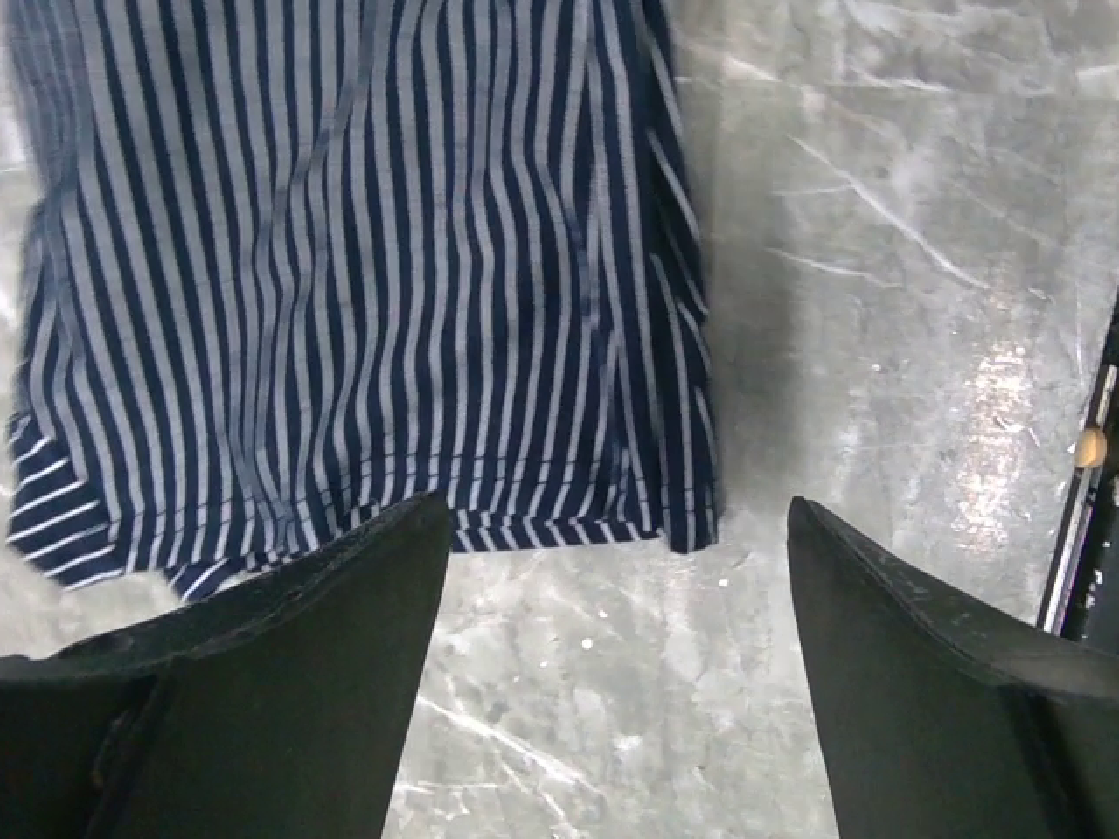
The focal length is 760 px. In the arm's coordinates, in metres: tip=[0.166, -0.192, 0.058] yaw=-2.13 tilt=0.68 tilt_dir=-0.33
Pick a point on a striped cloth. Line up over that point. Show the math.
Striped cloth: at (362, 305)
Where the gripper would land: (654, 454)
Offset right in the image ≈ -0.080 m
Offset up in the image ≈ 0.035 m
Image right, in the arm's axes = (cos(yaw), sin(yaw)) = (cos(-2.13), sin(-2.13)) = (-0.531, -0.848)
Image up, in the arm's axes = (-sin(yaw), cos(yaw)) = (0.848, -0.531)
Move = offset right * image right + offset up * image up = -0.080 * (-0.531, -0.848) + 0.035 * (0.848, -0.531) = (0.072, 0.049) m
Goal = tip + move = (0.166, -0.192) + (0.072, 0.049) = (0.238, -0.143) m
Length of the move = sqrt(0.072^2 + 0.049^2) = 0.087 m
Already lined up (within 0.02 m)? 0.087 >= 0.02, so no
